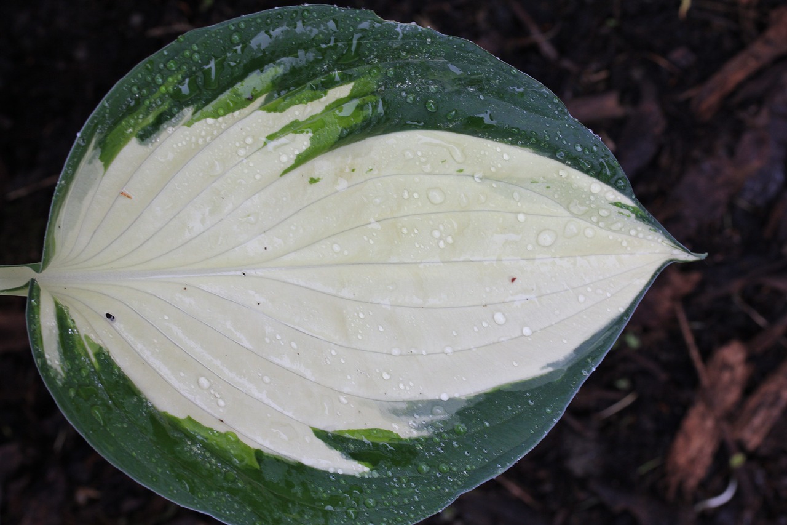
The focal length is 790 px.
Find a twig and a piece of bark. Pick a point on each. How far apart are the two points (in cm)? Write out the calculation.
Twig: pixel (692, 346), depth ≈ 22.7 cm
Piece of bark: pixel (707, 420), depth ≈ 22.6 cm
Gap across the image ≈ 2.1 cm
Depth gap = 22.7 - 22.6 = 0.1 cm
Distance = √(gap across the image² + depth gap²) = √(2.1² + 0.1²) = 2.1 cm
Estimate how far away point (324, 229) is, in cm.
14.6
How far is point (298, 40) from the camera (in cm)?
14.4
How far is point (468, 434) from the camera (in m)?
0.144
